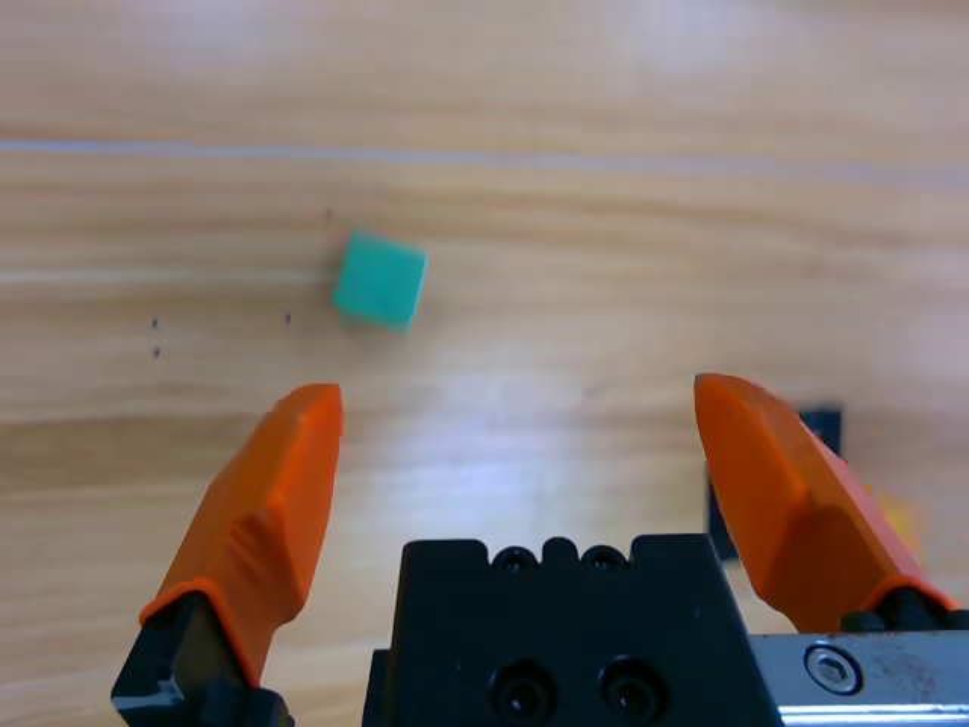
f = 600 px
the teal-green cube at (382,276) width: 4.0 centimetres
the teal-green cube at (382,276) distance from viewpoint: 30.0 centimetres
